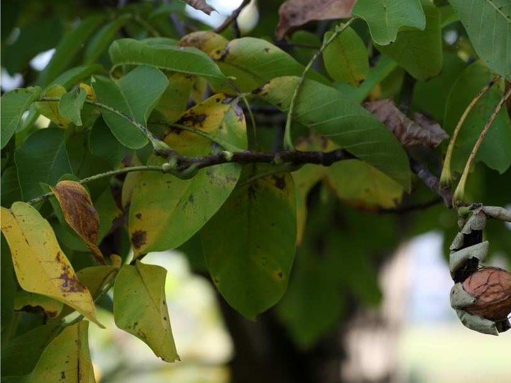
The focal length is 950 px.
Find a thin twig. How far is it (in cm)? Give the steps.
Location: (302, 78)
Endpoints: (283, 144), (352, 17)
Apparent size = √((352 − 283)² + (144 − 17)²) = 145 px
Physical size ≈ 10.5 cm
Distance = focal length × physical size / apparent size = 950 × 10.5 / 145 = 68.8 cm
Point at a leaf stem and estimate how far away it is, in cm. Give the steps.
Location: (102, 176)
Endpoints: (26, 202), (161, 166)
Apparent size = √((161 − 26)² + (202 − 166)²) = 140 px
Physical size ≈ 9.2 cm
Distance = focal length × physical size / apparent size = 950 × 9.2 / 140 = 62.4 cm
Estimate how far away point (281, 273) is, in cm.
72.0
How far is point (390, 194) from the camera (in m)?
0.877
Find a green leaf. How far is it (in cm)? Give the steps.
Location: (194, 192)
Endpoints: (136, 256), (236, 99)
Apparent size = √((236 − 136)² + (256 − 99)²) = 186 px
Physical size ≈ 13.2 cm
Distance = focal length × physical size / apparent size = 950 × 13.2 / 186 = 67.4 cm
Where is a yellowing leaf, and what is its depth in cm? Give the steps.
Location: (144, 307)
Endpoints: (129, 265), (165, 360)
Apparent size = √((165 − 129)² + (360 − 265)²) = 102 px
Physical size ≈ 6.9 cm
Distance = focal length × physical size / apparent size = 950 × 6.9 / 102 = 64.3 cm
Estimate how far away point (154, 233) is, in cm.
67.1
